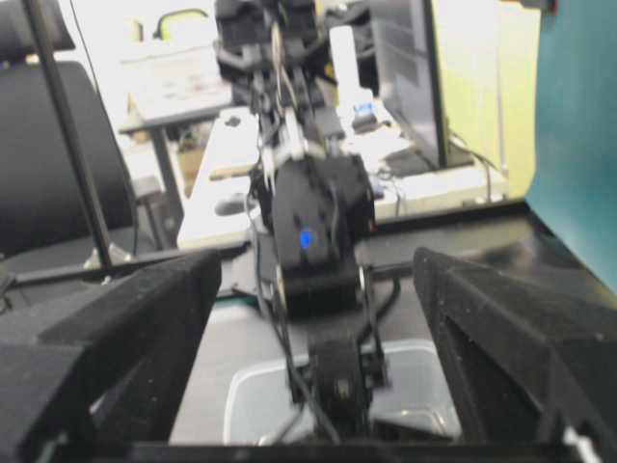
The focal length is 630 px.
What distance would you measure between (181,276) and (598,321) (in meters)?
0.08

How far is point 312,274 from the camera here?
42.3 centimetres

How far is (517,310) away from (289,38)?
1.413 ft

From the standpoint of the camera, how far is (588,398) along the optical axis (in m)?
0.08

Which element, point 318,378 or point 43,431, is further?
point 318,378

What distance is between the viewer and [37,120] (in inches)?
58.30

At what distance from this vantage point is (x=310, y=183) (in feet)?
1.45

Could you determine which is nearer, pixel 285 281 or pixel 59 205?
pixel 285 281

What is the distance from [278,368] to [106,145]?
110.9 centimetres

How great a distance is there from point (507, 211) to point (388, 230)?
0.17 meters

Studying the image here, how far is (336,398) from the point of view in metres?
0.41

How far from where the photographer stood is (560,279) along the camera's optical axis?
29.28 inches

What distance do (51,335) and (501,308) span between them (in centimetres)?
7.3

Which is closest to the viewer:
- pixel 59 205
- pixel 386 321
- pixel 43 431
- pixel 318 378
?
pixel 43 431

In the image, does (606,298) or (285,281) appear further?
(606,298)

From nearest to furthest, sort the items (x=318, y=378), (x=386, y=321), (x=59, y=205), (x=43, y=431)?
(x=43, y=431) → (x=318, y=378) → (x=386, y=321) → (x=59, y=205)

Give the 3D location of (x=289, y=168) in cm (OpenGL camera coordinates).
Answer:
(-1.1, 5.2, -44.9)

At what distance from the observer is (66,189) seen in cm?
150.8

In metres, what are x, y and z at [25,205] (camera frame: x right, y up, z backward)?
(-0.666, 0.082, -1.493)

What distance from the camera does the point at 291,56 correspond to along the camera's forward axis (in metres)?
0.49

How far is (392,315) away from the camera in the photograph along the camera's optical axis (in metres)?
0.69

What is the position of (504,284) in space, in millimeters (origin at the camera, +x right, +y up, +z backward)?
(37, -8, -117)

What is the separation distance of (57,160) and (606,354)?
5.113 ft
